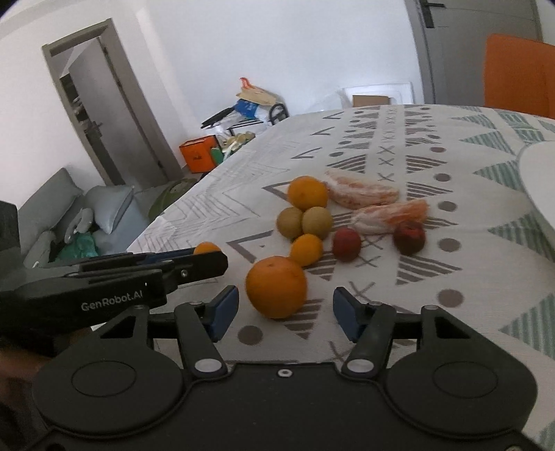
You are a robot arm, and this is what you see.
<question>I'd like to know the width of the larger orange at [276, 281]. (Unit: inches)</question>
<answer>Somewhere near 1.5 inches.</answer>
<question>Next: the larger orange at [276, 281] or the small orange fruit at [307, 193], which is closer to the camera?</question>
<answer>The larger orange is in front.</answer>
<question>Give the depth of the smaller orange fruit at [307, 249] relative to the camera. (Unit: inches)</question>
<answer>It's roughly 7.4 inches from the lens.</answer>
<question>How much is the distance from the smaller orange fruit at [307, 249] to the small orange fruit at [307, 193]? (Unit: inches)</question>
<answer>Best guess: 2.3 inches.</answer>
